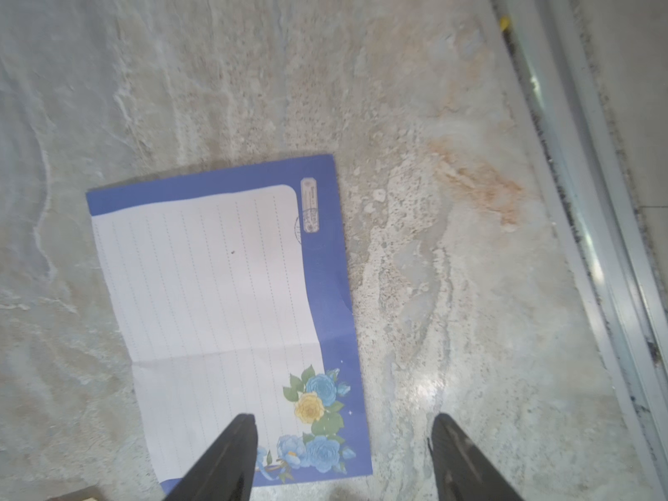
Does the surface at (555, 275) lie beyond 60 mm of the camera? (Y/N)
Y.
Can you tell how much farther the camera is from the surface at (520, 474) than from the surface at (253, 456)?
Around 73 mm.
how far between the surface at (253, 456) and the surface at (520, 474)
Around 171 mm.
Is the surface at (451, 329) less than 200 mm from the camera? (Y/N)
Y.
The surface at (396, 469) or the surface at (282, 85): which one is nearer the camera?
The surface at (282, 85).
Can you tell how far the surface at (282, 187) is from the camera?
Around 140 mm.
